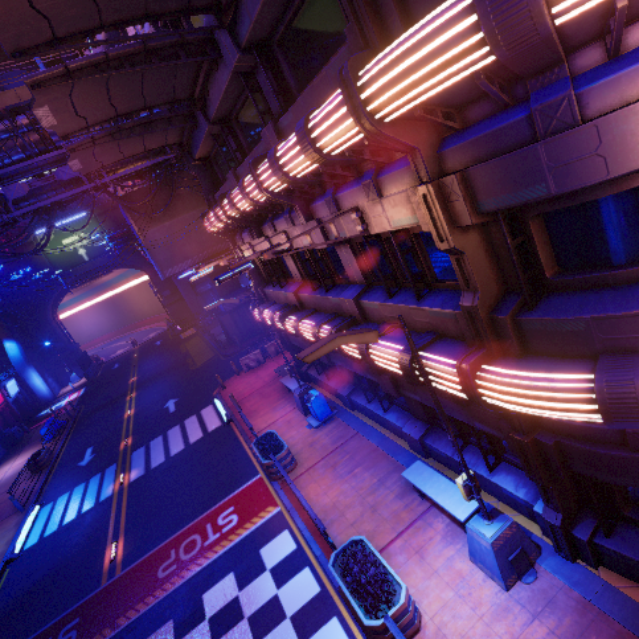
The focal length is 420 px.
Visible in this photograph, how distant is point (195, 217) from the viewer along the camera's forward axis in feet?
104

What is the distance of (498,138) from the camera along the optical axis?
16.9 ft

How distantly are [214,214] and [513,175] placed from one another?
1317 centimetres

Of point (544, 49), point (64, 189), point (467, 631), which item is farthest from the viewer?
point (64, 189)

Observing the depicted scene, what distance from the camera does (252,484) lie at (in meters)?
16.2

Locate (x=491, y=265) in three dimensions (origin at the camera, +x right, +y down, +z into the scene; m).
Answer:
(2.74, -0.87, 6.50)

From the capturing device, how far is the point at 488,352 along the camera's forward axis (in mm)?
6718

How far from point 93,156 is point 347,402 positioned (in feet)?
42.6

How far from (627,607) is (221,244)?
108ft

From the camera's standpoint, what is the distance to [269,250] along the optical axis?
8014mm

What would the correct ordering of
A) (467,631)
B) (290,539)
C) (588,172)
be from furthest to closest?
(290,539)
(467,631)
(588,172)

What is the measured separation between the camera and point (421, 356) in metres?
8.05

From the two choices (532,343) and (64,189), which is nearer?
(532,343)

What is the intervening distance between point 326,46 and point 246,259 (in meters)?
4.37

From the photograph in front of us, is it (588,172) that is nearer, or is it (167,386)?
(588,172)

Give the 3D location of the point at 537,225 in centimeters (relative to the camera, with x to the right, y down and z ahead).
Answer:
(317, -136, 586)

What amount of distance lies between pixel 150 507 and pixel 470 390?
16.2 meters

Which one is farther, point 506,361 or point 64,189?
point 64,189

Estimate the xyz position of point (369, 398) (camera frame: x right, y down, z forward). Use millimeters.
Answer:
(1940, 2969, 15872)

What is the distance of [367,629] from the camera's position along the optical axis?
856 cm

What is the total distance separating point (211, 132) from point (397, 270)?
9.32 metres

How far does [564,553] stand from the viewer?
7.93m

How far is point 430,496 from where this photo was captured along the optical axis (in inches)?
399
